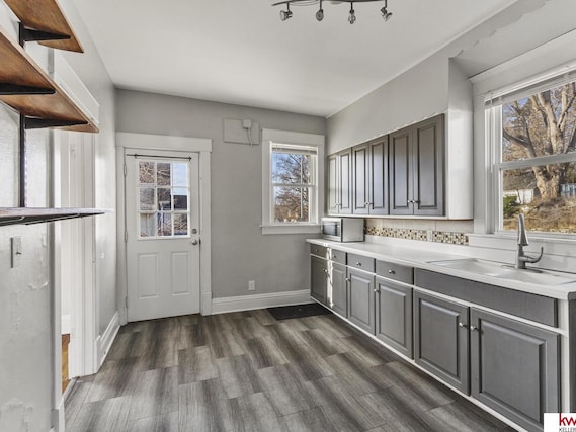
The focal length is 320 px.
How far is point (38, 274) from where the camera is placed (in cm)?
160

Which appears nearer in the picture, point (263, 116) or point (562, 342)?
point (562, 342)

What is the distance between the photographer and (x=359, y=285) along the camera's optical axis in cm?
325

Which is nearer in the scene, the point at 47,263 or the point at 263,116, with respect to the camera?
the point at 47,263

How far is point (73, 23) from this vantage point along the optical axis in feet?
7.10

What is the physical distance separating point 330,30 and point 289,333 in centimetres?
284

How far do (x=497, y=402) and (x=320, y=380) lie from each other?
1.16m

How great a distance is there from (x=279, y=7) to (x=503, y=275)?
7.69 ft

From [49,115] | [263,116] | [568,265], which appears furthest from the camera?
[263,116]

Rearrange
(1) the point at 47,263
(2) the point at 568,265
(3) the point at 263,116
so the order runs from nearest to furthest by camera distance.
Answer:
1. (1) the point at 47,263
2. (2) the point at 568,265
3. (3) the point at 263,116

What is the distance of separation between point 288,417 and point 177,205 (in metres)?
2.71

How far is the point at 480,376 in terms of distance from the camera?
6.54ft

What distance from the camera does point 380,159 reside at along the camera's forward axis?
3.41 metres

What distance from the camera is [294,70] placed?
122 inches

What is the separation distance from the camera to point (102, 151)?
2.93m

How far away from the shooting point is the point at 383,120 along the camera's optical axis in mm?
3430

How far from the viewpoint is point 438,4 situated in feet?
6.92

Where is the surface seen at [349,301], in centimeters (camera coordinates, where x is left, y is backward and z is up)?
(-68, -343, -94)

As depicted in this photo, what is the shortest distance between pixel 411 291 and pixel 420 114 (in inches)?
63.3

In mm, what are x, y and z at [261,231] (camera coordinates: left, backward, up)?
(346, -4197, -202)

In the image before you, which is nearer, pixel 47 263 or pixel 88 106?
pixel 47 263

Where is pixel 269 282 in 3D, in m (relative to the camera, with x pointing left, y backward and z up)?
(0.24, -4.24, -0.90)

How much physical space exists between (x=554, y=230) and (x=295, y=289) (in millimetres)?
2954
